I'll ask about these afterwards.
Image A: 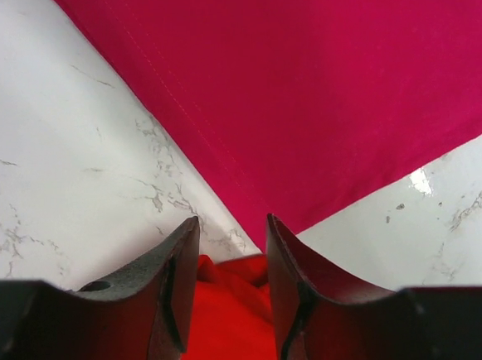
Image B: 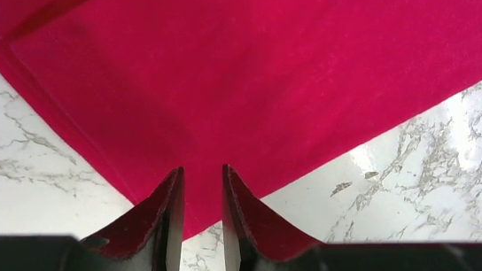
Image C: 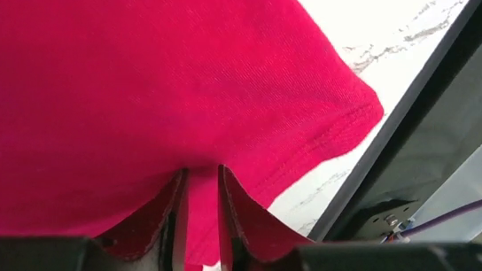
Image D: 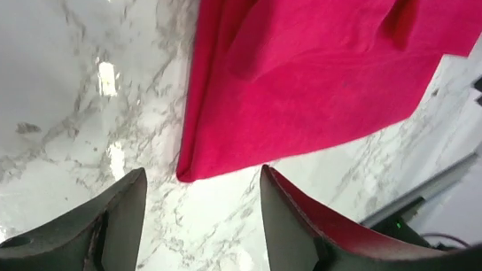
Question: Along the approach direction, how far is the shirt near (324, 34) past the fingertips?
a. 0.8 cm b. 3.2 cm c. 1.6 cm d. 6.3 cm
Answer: d.

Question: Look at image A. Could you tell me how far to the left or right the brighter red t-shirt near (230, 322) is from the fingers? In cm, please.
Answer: 0.1 cm left

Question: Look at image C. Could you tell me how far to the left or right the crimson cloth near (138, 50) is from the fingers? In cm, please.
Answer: 1.9 cm left

